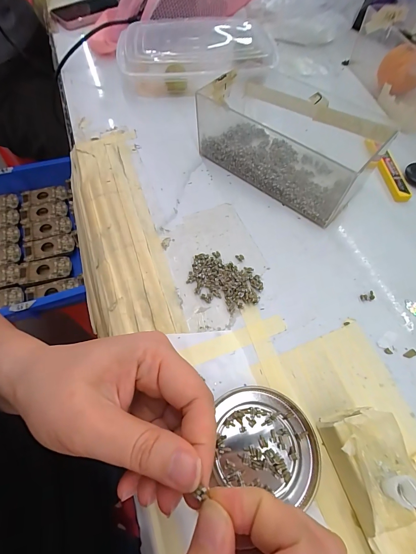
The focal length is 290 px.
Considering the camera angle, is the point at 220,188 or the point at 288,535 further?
the point at 220,188

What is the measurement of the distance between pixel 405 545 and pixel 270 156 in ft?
1.07

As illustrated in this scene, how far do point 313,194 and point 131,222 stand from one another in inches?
7.52

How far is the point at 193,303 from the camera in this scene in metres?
0.26

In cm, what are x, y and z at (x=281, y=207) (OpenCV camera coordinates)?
(7.8, -7.4, 30.9)

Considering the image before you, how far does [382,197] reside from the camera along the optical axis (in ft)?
1.03

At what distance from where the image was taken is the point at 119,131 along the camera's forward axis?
37.1cm

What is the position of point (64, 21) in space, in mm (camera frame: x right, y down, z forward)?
(-249, -442, 504)

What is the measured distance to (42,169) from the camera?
67.2cm

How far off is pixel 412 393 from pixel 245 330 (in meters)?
0.13

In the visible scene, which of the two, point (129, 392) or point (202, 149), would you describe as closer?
point (129, 392)

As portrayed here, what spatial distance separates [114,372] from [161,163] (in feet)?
0.89

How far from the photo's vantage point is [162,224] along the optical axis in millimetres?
298

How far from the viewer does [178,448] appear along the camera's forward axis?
0.13 metres

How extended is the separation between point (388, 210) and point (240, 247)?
0.17 meters

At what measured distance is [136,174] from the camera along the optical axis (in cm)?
33.4

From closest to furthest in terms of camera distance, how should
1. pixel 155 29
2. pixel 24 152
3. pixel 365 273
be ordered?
1. pixel 365 273
2. pixel 155 29
3. pixel 24 152

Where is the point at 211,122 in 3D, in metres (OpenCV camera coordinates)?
(0.004, -0.177, 0.333)

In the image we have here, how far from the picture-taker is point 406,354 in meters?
0.23

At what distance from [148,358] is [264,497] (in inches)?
3.11

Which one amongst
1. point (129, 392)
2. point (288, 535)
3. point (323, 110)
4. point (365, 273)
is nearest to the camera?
point (288, 535)

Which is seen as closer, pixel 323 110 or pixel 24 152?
pixel 323 110

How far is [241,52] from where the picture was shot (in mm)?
380
